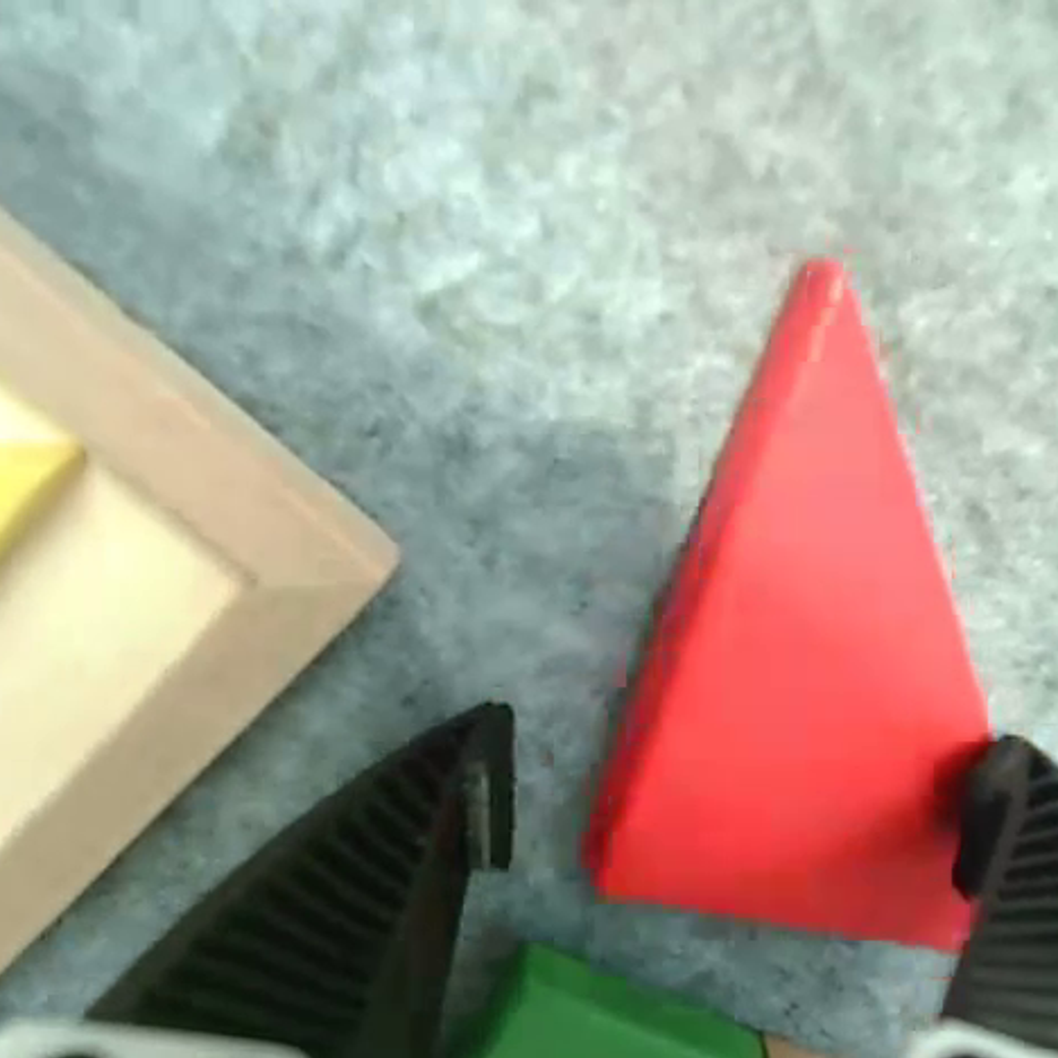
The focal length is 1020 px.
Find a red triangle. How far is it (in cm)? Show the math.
Position in the image: (808, 710)
Endpoints: (771, 921), (867, 341)
Apparent size = sqrt((867 - 771)^2 + (921 - 341)^2) = 588 px
True size: about 6.8 cm
Distance from the camera = focal length * true size / apparent size = 1020 * 6.8 / 588 = 11.8 cm
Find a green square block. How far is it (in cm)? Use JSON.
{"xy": [566, 1022], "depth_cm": 12.8}
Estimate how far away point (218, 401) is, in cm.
10.5
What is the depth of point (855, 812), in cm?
11.6
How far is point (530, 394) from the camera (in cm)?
10.8
